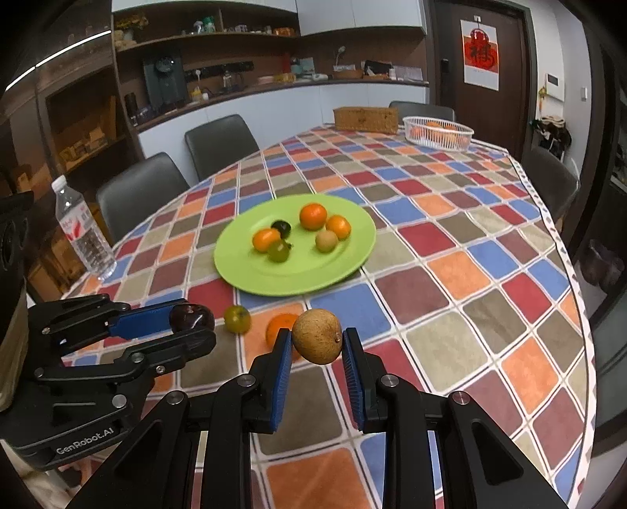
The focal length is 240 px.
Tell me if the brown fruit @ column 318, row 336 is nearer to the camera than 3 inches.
No
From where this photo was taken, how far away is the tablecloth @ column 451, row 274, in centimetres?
Roughly 26.2 centimetres
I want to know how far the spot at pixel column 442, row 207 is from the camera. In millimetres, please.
Roughly 375 millimetres
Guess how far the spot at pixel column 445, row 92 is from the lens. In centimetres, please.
Roughly 150.4 centimetres
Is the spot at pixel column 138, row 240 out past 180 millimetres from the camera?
Yes
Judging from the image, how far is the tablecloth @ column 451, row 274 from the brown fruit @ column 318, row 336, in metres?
Roughly 0.225 metres
